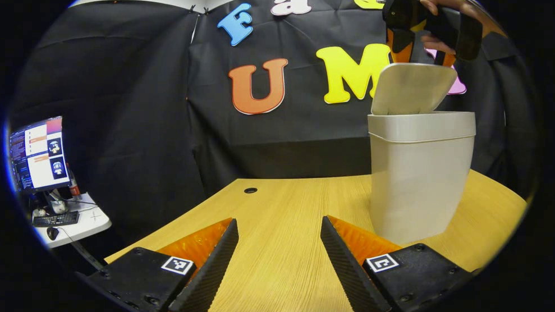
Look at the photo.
The pale grey plastic desktop bin at <421, 176> is it farther from camera than point <271, 142>? Answer yes or no.
no
Point <243, 229> and point <288, 67>: which is further from the camera?
point <288, 67>
How long would a straight line from point <381, 24> to point <271, 142> be?
Just about 33.1 inches.
Depth of the light wood-grain worktop at <283, 232> from the viewer?
Approximately 14.3 inches.
Camera distance of point <372, 36>?
I'd estimate 21.3 inches.
